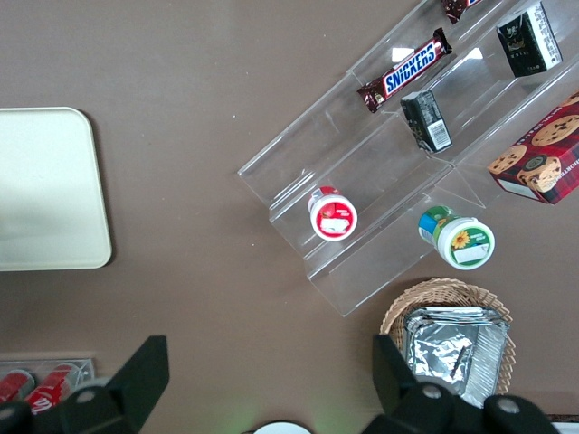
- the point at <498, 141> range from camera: 544 millimetres
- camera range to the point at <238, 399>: 685 millimetres
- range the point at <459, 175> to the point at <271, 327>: 403 millimetres
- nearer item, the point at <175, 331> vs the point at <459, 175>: the point at <459, 175>
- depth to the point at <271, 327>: 646 millimetres
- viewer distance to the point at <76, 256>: 599 millimetres
